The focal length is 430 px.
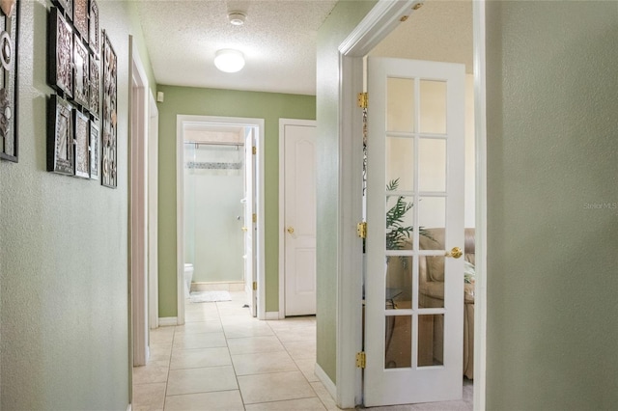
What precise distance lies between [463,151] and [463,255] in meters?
0.62

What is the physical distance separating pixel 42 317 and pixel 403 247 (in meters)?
1.93

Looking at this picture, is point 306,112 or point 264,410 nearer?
point 264,410

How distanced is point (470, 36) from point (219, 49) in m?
1.86

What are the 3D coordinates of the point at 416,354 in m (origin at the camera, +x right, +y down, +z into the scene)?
(0.64, 0.88, 2.55)

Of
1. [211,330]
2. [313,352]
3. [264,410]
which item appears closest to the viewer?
[264,410]

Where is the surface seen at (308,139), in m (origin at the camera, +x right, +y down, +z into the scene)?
(-0.01, -0.72, 4.72)

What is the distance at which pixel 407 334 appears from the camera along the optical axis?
2549mm

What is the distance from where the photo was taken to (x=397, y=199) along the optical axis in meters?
2.53

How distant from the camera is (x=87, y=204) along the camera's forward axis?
1.47 meters

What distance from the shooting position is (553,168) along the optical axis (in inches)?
40.7

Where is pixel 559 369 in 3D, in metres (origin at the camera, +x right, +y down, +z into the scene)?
(0.59, 0.39, 1.02)

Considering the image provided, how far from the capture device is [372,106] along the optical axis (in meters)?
2.50

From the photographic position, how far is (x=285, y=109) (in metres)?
4.66

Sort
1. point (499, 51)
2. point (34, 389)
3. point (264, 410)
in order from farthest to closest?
point (264, 410), point (499, 51), point (34, 389)

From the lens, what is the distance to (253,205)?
479cm

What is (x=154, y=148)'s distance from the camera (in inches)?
165

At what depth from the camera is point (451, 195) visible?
2.58 meters

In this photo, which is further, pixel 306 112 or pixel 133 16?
pixel 306 112

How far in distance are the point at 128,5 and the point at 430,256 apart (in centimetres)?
223

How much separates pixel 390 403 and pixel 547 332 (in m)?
1.68

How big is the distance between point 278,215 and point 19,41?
3.79m

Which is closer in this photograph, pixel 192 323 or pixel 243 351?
pixel 243 351
